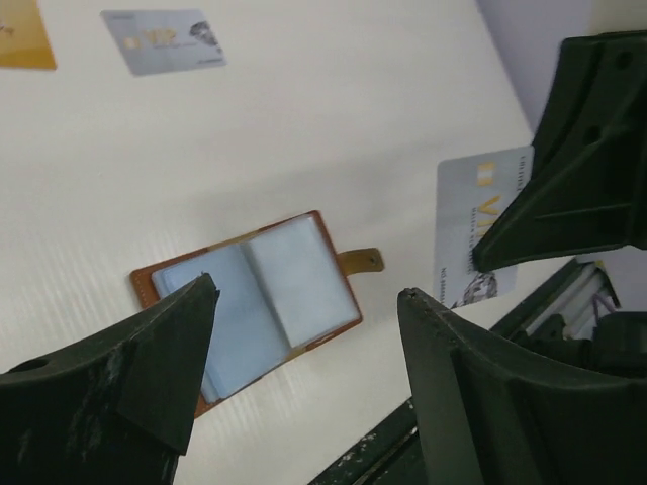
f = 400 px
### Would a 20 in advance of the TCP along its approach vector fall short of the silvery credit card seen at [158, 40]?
Nope.

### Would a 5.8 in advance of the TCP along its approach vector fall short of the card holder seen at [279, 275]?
Nope.

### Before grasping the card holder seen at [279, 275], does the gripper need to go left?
Yep.

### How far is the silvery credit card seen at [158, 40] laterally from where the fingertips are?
Left 128 mm.

